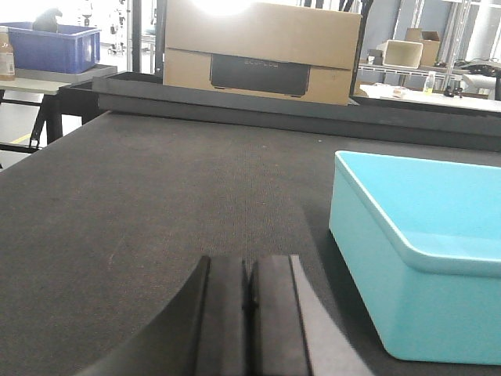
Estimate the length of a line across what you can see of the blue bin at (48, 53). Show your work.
Real size ~ 13.8 cm
Opposite edges: (47, 71), (50, 32)
Size in pixels = sqrt((50 - 47)**2 + (71 - 32)**2) = 39 px
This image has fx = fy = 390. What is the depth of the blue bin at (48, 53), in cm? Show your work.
Depth = focal length * real size / size in pixels = 390 * 13.8 / 39 = 138.0 cm
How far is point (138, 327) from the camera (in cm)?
30.7
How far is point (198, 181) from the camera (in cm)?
59.4
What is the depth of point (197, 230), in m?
0.452
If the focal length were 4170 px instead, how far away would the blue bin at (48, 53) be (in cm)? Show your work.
Depth = focal length * real size / size in pixels = 4170 * 13.8 / 39 = 1475.5 cm
